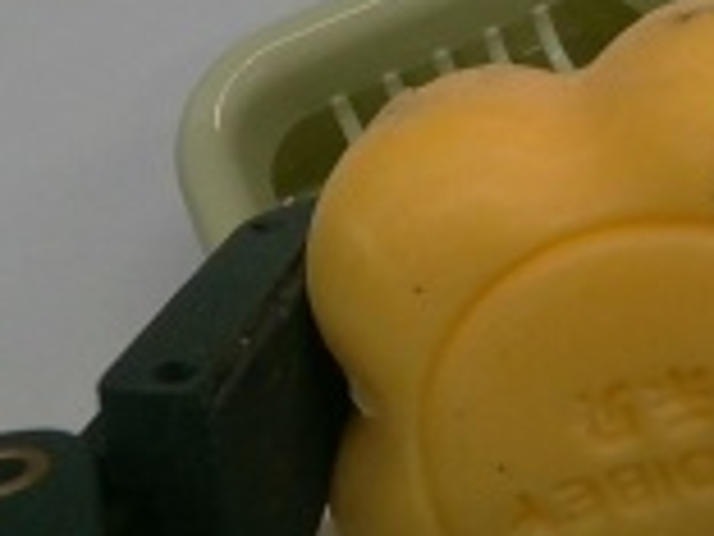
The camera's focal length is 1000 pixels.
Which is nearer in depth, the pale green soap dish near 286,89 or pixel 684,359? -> Pixel 684,359, it seems.
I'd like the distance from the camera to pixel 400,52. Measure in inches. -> 6.0in.
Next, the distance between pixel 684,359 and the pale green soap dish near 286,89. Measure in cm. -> About 9.6cm.
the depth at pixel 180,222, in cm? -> Approximately 17.8cm.
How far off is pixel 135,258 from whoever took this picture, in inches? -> Pixel 135,258 sits about 7.0in away.
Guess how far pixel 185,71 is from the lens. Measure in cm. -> 18.7cm.
